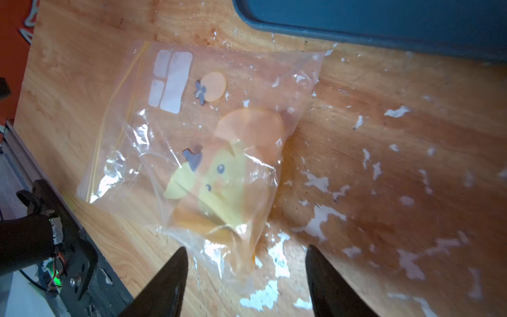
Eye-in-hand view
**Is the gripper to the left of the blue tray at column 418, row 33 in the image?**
yes

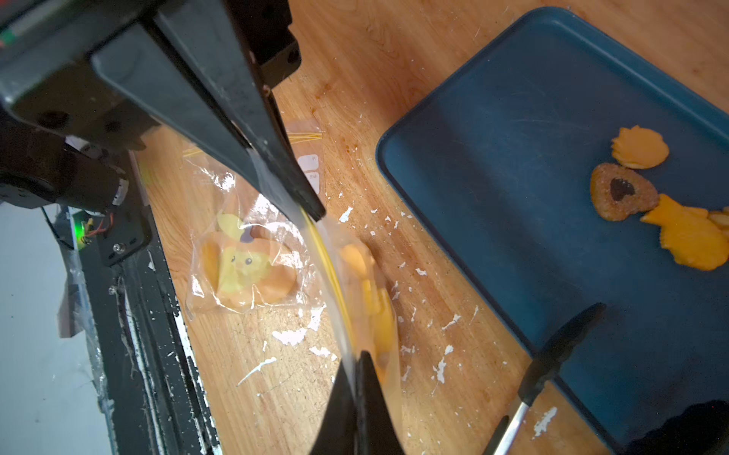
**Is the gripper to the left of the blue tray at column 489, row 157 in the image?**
yes

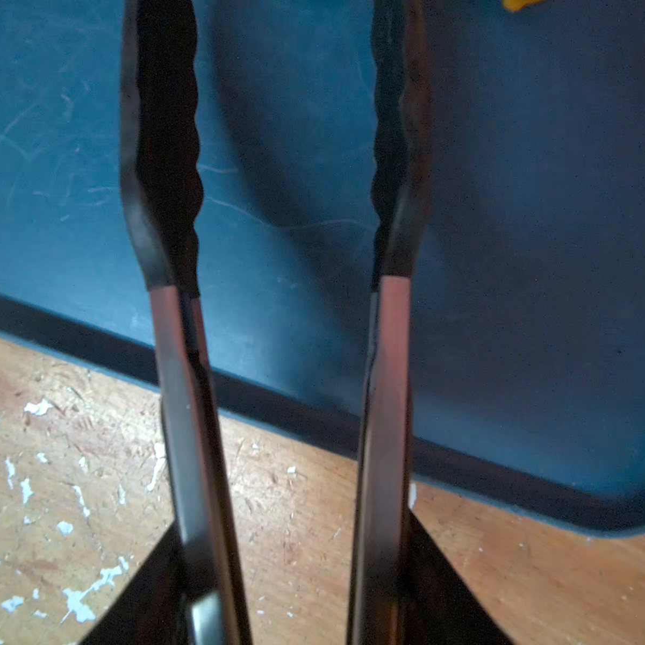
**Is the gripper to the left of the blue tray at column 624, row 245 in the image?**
yes

